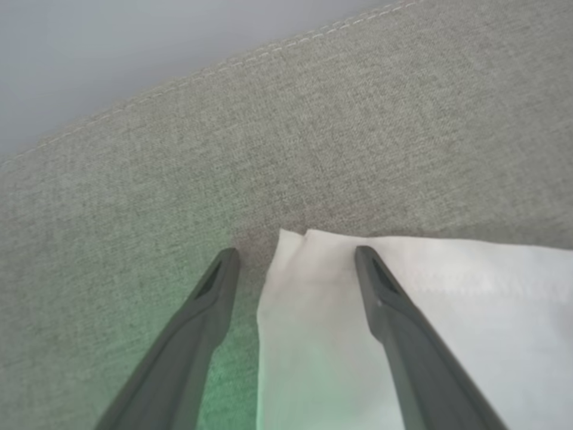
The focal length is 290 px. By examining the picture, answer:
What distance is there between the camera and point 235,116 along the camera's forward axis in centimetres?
10.8

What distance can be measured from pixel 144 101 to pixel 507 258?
0.140m

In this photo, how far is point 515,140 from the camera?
96 mm

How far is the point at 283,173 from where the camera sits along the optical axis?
0.332ft

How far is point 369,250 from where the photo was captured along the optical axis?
8.9 centimetres

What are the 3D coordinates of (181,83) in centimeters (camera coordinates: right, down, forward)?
(-4.0, -5.0, 11.5)

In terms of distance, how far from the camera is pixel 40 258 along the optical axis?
0.345 feet

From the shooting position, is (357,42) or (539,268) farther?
(357,42)

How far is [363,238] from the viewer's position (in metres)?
0.096

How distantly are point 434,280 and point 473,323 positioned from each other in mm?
18

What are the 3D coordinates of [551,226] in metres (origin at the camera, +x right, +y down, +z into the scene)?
(0.089, 0.003, 0.090)

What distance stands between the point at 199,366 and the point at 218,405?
0.108 feet

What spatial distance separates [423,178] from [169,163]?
0.290ft

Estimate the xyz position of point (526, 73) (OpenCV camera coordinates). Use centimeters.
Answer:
(8.8, -5.2, 10.0)

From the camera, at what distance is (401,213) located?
95 millimetres

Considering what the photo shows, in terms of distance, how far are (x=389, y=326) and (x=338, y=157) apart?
0.188 ft

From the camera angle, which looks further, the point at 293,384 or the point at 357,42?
the point at 357,42

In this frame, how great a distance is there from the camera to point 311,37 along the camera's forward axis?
114 millimetres

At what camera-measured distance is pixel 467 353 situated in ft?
0.274

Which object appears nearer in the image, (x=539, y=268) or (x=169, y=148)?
(x=539, y=268)
